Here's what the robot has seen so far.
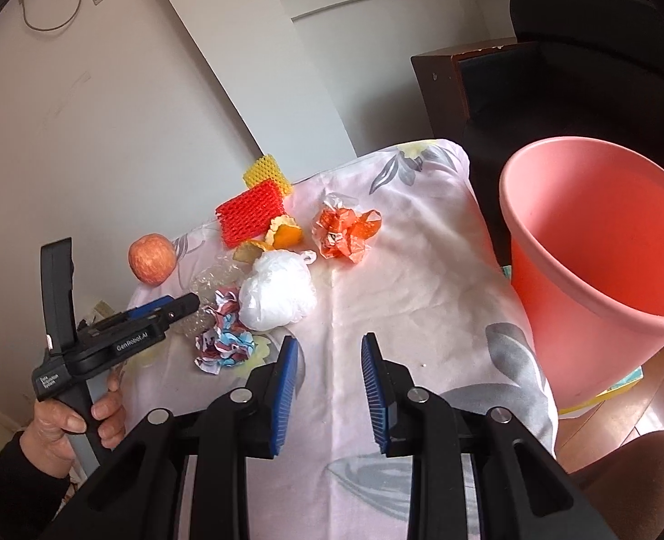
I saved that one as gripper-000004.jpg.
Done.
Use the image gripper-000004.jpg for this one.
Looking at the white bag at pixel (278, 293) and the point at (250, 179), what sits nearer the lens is the white bag at pixel (278, 293).
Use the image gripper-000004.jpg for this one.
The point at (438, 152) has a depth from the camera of 29 cm.
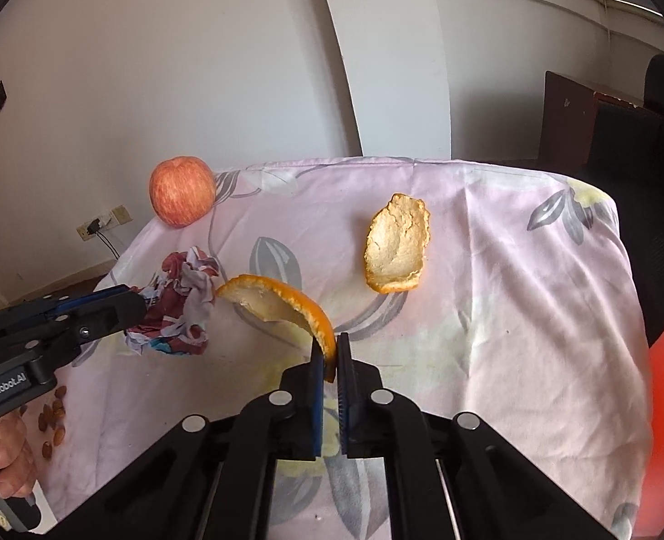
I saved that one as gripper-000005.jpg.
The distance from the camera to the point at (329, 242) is 21 cm.
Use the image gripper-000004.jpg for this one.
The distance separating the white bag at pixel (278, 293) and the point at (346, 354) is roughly 6 cm.
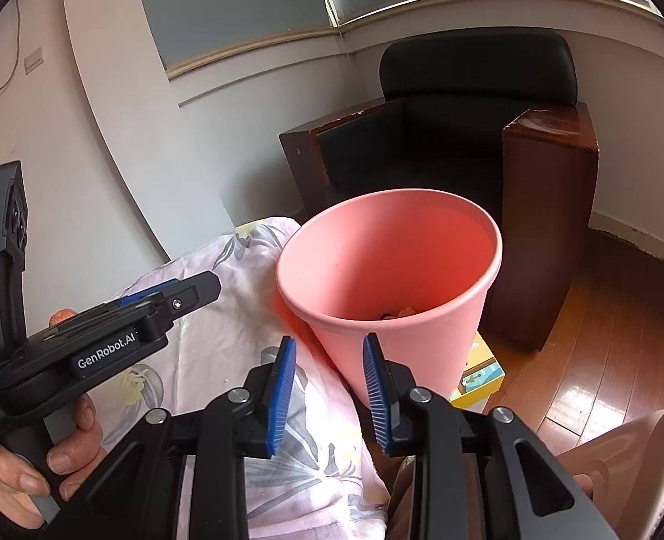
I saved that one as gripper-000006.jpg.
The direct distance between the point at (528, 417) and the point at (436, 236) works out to 52 cm.
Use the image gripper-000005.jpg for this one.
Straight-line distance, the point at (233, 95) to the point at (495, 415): 92 cm.
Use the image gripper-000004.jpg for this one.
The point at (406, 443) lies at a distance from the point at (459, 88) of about 77 cm.
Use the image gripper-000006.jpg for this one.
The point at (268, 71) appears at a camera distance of 103 cm.
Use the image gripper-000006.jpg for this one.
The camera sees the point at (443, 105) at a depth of 82 cm.
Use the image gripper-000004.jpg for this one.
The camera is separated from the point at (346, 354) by 19 cm.
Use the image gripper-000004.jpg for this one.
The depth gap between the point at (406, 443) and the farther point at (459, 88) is 49 cm.
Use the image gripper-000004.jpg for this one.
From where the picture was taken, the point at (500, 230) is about 72 cm away.
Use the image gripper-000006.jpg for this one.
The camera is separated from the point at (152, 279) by 41 cm.
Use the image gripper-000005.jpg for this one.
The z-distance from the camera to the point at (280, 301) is 12 cm.
